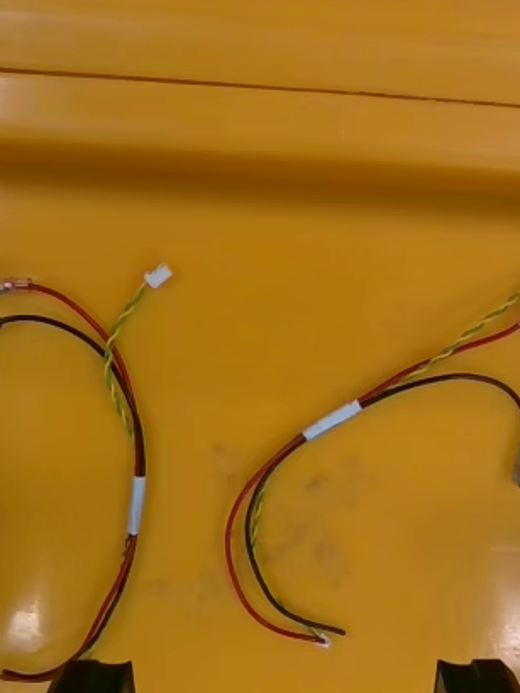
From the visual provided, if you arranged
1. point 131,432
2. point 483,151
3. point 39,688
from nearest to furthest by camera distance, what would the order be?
point 483,151, point 131,432, point 39,688

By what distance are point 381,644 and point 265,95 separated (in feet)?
0.709

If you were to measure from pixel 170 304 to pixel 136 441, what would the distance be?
0.170 ft

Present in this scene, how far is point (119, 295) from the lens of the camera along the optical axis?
0.235 metres

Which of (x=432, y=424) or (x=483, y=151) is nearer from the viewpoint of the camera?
(x=483, y=151)

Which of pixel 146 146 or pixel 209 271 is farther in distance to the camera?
pixel 209 271

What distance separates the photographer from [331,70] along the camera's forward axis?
0.157 metres

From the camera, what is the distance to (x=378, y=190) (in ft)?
0.738

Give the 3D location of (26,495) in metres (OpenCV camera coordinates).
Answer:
(-0.088, 0.056, 0.254)

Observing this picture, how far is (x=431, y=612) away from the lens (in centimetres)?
26.3

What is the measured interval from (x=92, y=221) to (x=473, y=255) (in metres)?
0.131

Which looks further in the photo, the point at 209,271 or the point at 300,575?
the point at 300,575

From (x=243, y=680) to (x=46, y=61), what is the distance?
0.237m

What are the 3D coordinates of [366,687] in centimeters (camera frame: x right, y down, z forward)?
(4.4, 14.1, 27.3)

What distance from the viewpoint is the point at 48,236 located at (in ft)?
0.757

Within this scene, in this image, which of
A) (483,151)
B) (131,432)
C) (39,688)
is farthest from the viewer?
(39,688)

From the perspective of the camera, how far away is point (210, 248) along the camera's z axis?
0.231 meters

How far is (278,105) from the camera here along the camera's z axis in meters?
0.159

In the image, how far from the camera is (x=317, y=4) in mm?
211

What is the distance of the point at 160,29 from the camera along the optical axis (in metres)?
0.157

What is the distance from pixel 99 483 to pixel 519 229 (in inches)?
6.97

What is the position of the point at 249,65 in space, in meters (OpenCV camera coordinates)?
(-0.002, -0.066, 0.158)

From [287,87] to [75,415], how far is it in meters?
0.143
